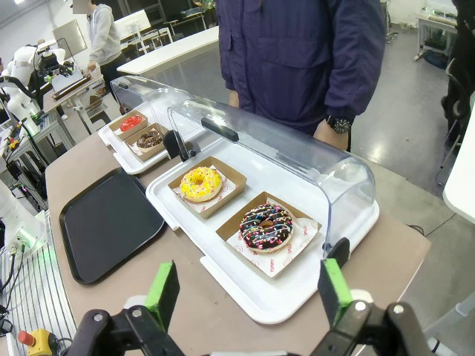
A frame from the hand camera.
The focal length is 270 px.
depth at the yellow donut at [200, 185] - 56.5 centimeters.
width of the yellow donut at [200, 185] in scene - 8.8 centimeters.
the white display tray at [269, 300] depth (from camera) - 39.2 centimeters.
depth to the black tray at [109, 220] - 62.5 centimeters.
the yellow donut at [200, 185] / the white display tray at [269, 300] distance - 27.8 centimeters.
